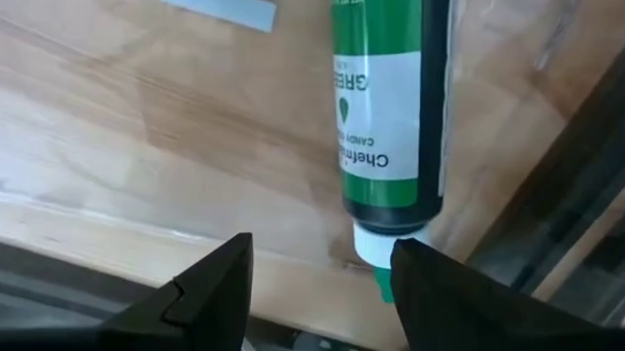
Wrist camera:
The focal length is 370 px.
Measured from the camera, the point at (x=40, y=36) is 0.12 meters away.
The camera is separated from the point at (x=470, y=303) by 0.07 meters.
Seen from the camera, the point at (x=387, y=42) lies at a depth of 0.10 meters.
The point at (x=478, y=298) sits 0.07 meters from the camera.
